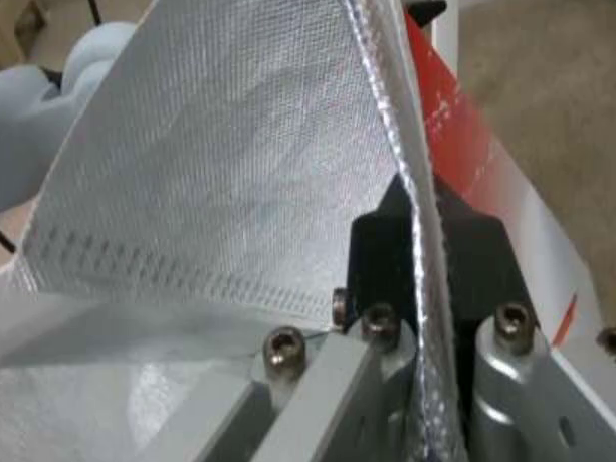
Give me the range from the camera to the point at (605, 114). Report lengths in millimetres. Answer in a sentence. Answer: The estimated depth of the point at (605, 114) from the camera is 991 millimetres.
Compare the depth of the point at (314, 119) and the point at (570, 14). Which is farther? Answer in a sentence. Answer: Comparing how far the point at (314, 119) and the point at (570, 14) are from the camera, the farther is the point at (570, 14).
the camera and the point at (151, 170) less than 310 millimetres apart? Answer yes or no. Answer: yes
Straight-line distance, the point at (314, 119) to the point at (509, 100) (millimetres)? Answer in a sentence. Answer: The straight-line distance between the point at (314, 119) and the point at (509, 100) is 1074 millimetres.
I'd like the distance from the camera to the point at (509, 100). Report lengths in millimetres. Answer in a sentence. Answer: The camera sees the point at (509, 100) at a depth of 1102 millimetres.
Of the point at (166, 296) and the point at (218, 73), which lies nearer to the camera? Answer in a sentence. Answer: The nearer to the camera, of the point at (166, 296) and the point at (218, 73), is the point at (218, 73).
